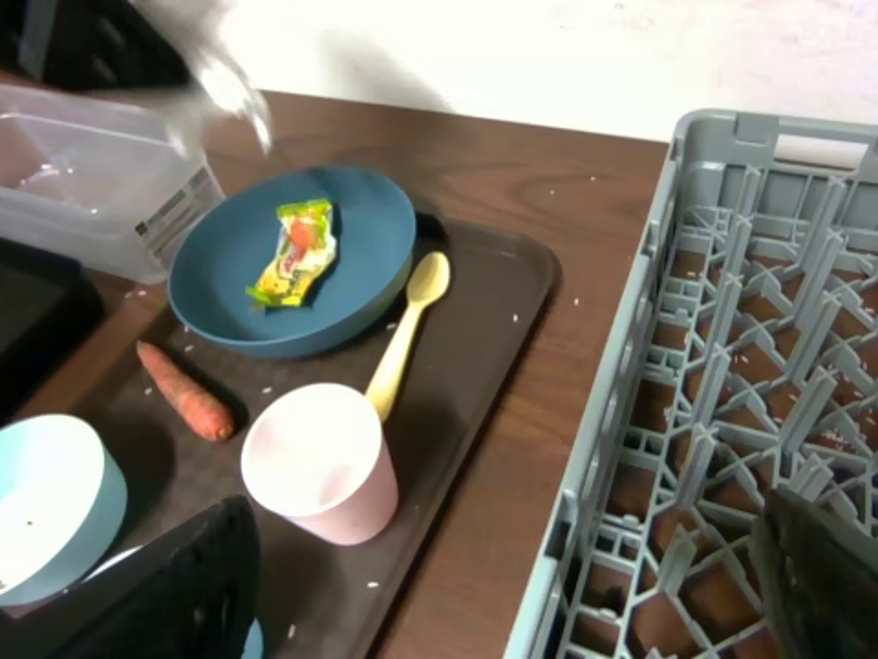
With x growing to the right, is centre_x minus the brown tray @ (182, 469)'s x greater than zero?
Yes.

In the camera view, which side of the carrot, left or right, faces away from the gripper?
Left.

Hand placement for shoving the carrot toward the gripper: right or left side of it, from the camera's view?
Left.

